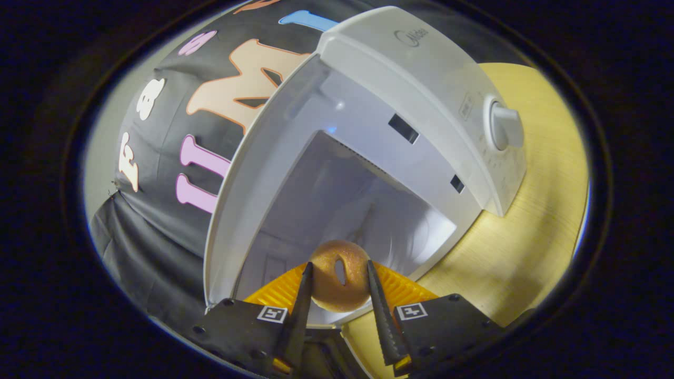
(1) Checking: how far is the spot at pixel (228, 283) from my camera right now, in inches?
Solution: 4.5 in
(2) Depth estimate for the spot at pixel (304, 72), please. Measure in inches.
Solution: 2.7 in
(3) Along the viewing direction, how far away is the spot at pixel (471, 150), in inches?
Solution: 3.3 in
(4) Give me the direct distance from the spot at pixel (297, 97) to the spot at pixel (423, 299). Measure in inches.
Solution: 5.9 in
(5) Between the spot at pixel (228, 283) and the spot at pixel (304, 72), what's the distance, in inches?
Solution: 7.9 in
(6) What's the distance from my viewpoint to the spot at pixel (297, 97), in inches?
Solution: 3.0 in
